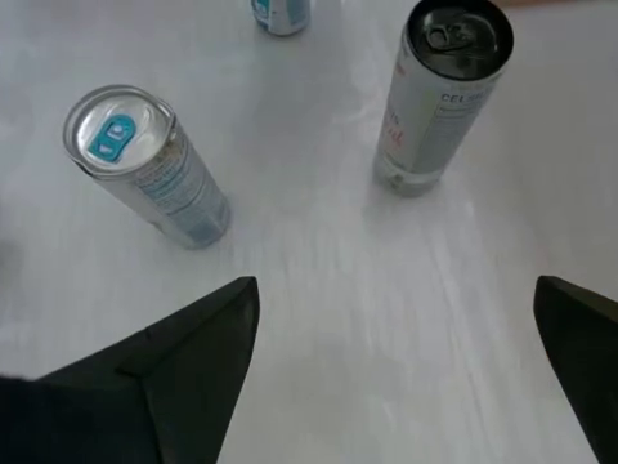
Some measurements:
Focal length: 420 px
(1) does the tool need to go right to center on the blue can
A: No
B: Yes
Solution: A: No
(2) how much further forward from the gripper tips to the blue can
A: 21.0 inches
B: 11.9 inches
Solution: B: 11.9 inches
